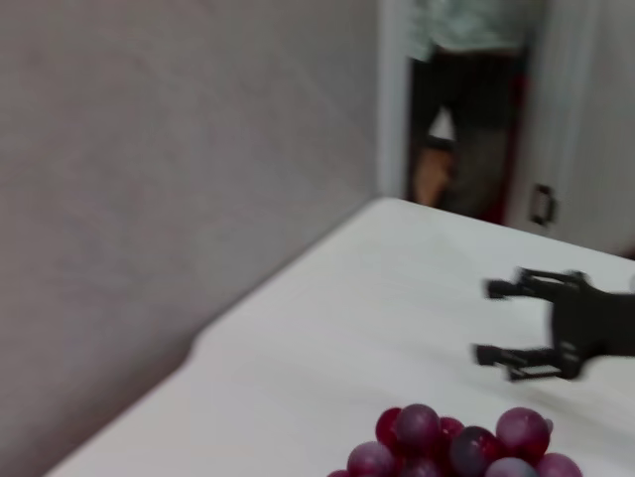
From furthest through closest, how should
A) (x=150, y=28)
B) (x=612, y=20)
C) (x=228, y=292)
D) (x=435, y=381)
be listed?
(x=612, y=20), (x=228, y=292), (x=435, y=381), (x=150, y=28)

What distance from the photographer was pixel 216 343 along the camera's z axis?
661 millimetres

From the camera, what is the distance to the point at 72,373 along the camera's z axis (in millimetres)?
566

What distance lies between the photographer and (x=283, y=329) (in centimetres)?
67.5

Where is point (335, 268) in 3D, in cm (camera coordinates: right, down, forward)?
(3.2, 3.5, 76.8)

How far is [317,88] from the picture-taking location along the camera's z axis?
74.1 centimetres

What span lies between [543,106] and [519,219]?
247mm

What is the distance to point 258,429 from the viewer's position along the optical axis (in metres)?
0.56

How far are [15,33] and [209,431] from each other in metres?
0.37

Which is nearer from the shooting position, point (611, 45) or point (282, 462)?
point (282, 462)

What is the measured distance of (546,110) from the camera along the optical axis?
3.738 ft

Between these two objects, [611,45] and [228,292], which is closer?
[228,292]

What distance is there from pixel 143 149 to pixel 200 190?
8.8 centimetres

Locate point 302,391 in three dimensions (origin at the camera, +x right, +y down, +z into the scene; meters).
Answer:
(-0.009, 0.147, 0.594)

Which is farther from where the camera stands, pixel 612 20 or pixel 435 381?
pixel 612 20

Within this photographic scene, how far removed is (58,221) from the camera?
0.51 m

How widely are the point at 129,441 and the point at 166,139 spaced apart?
281 millimetres

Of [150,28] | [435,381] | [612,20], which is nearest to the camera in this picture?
[150,28]

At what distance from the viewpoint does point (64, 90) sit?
0.48 metres

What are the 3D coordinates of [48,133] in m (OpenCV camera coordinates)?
(-0.205, -0.084, 0.477)

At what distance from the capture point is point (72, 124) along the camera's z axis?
1.612 feet

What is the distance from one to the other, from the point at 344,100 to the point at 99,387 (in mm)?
458

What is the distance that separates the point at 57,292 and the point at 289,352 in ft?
0.78
